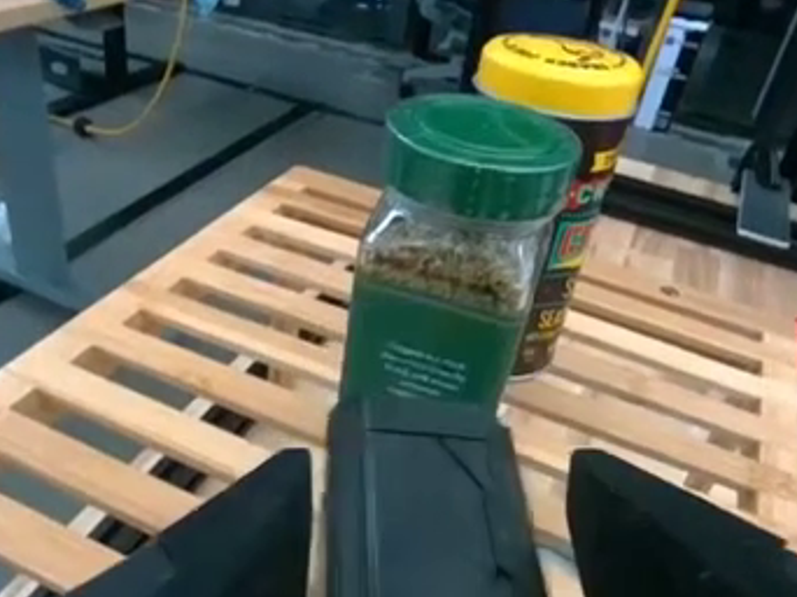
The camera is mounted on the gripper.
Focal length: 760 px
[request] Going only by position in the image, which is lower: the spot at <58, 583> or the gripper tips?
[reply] the spot at <58, 583>
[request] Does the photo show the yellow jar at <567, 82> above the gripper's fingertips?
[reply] yes
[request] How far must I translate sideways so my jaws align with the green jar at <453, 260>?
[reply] right: 0.012 meters
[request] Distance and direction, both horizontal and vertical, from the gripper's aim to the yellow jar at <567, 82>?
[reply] right: 0.051 meters / up: 0.056 meters
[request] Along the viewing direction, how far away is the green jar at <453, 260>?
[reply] approximately 0.172 meters
